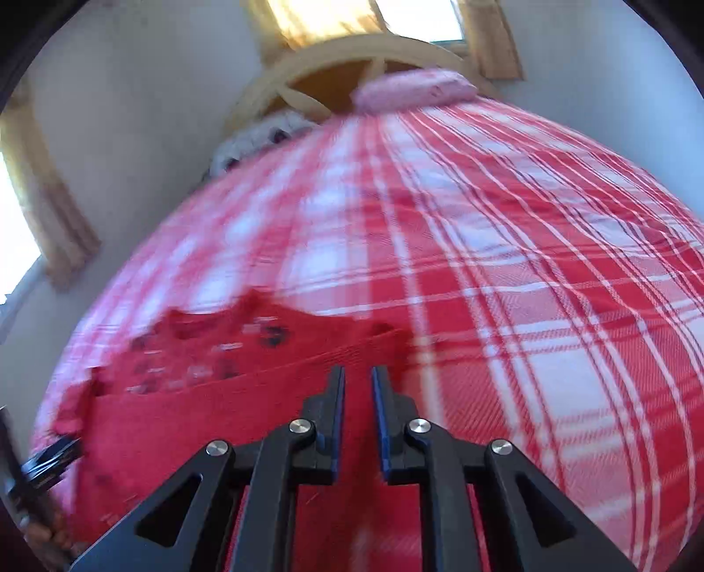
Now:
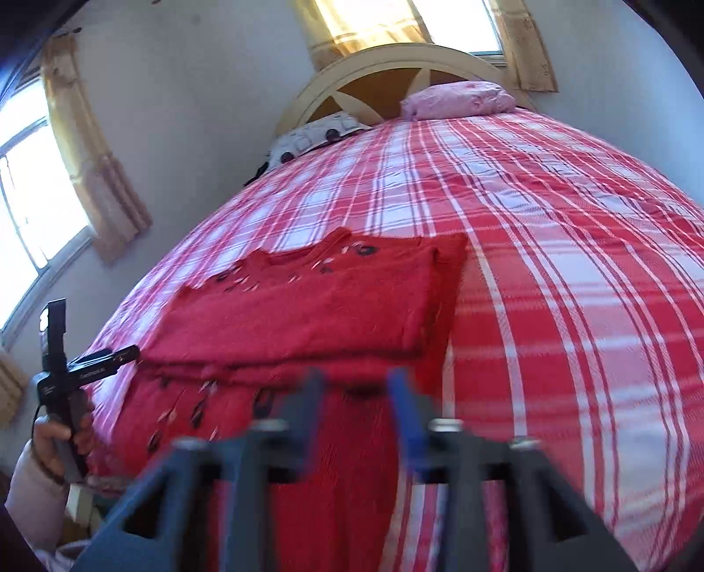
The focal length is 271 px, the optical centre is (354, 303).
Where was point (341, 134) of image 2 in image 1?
[286, 133]
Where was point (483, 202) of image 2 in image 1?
[438, 239]
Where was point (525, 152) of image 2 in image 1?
[493, 154]
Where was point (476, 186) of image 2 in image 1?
[430, 210]
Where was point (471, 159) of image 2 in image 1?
[426, 165]
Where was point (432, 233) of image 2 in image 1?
[364, 305]
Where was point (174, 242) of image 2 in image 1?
[124, 261]
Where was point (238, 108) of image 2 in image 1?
[184, 111]
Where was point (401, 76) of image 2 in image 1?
[353, 68]
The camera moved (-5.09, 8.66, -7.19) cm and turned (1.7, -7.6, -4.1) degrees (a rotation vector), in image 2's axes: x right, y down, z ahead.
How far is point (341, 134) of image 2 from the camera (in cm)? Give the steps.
In image 1: (286, 133)
Lens distortion: too large to triangulate
Estimated depth ≈ 123.6 cm
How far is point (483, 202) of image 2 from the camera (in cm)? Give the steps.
In image 1: (438, 239)
Lens distortion: too large to triangulate
Estimated depth ≈ 31.0 cm
